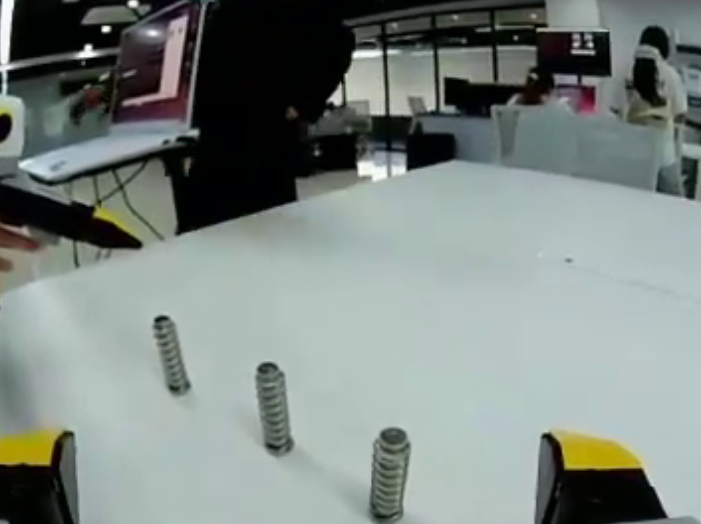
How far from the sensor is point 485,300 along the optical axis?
0.390 m

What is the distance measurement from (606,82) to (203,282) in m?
3.579

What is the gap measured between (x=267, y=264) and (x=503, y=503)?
38.1 centimetres

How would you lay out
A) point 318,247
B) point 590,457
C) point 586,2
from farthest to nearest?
point 586,2 → point 318,247 → point 590,457

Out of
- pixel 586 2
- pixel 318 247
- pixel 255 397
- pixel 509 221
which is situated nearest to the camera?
pixel 255 397

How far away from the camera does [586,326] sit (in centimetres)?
33.2

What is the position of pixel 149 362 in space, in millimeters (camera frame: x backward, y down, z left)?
(-303, 82, 159)

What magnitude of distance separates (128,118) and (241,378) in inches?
26.93

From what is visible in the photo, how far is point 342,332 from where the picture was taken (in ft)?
1.143

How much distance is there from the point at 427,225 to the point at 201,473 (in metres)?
0.497

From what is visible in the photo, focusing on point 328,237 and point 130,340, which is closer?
point 130,340

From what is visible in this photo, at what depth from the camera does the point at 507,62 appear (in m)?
4.880

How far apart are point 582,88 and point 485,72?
247.3 cm

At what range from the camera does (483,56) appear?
5.035m

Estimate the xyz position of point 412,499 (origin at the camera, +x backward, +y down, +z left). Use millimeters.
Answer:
(-188, 120, -35)

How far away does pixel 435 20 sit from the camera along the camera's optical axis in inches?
203.67

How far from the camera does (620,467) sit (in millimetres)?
70

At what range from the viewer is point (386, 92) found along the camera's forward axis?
5557 mm

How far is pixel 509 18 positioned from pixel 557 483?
6045mm

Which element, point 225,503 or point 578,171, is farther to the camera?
point 578,171

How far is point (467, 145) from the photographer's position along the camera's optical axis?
14.982 ft

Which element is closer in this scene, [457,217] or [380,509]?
[380,509]

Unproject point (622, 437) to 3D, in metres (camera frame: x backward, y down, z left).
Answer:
(-0.206, 0.108, -0.174)
